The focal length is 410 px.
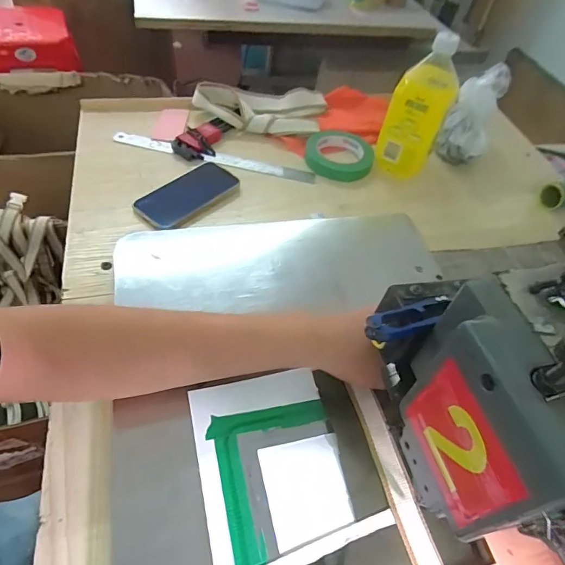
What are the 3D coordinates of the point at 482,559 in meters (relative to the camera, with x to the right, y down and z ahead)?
(0.155, 0.215, 0.321)

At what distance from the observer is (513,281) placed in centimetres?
21.8

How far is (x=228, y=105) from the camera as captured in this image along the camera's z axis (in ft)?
2.445

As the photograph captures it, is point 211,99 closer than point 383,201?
No

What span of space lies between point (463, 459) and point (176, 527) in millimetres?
240

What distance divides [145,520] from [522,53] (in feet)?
5.460

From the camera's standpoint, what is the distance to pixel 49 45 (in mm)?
1352

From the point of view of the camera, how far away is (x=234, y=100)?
743 mm

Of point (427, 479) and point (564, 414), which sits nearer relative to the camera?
point (564, 414)

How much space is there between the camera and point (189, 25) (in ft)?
3.031

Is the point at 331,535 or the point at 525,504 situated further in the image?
the point at 331,535

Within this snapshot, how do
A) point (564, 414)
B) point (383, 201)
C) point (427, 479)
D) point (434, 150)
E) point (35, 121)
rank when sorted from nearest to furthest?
1. point (564, 414)
2. point (427, 479)
3. point (383, 201)
4. point (434, 150)
5. point (35, 121)

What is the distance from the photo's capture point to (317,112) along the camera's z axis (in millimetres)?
769

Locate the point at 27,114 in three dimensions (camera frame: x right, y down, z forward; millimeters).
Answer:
(-775, -509, 1259)

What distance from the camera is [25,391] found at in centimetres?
33.0

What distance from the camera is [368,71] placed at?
141.9 cm

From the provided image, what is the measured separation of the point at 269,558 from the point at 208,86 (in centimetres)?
69.0

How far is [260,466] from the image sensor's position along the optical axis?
365 millimetres

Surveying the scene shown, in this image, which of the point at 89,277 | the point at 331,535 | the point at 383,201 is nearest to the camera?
the point at 331,535

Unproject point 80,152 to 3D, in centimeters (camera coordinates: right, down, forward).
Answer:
(-30.7, -19.8, 62.9)

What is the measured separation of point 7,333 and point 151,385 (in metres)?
0.119

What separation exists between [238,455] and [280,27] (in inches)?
41.53

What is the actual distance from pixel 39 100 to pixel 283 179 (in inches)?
40.95
